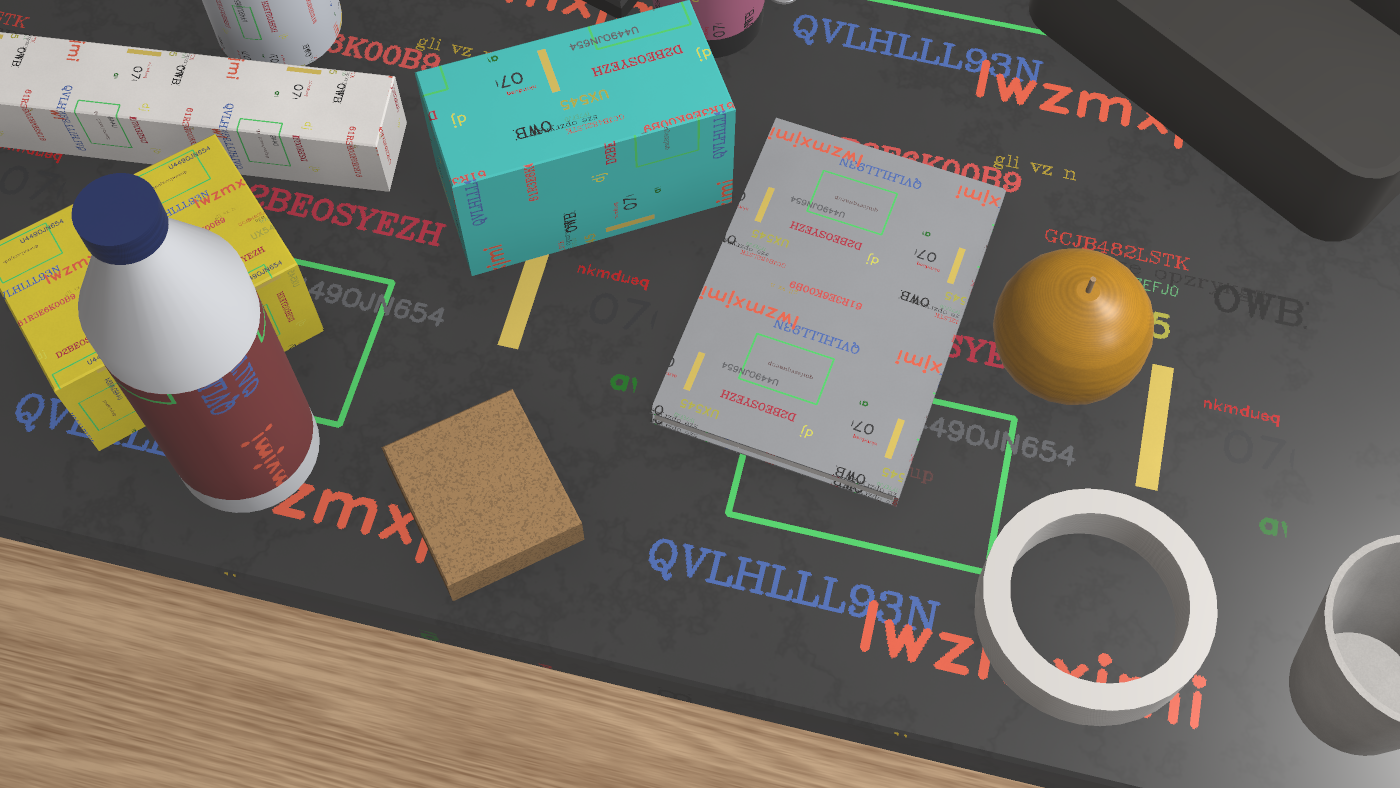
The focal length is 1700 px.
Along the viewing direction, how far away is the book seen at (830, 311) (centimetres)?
About 79.5 centimeters
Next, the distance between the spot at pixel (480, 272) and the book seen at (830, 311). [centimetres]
About 16.8 centimeters
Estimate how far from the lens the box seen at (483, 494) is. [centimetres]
About 74.2 centimeters
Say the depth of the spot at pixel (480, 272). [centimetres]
About 81.3 centimeters
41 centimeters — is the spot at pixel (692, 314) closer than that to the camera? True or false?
False
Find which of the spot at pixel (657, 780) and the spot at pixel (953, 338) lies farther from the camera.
The spot at pixel (657, 780)
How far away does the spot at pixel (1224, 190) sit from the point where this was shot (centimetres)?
About 83.9 centimeters
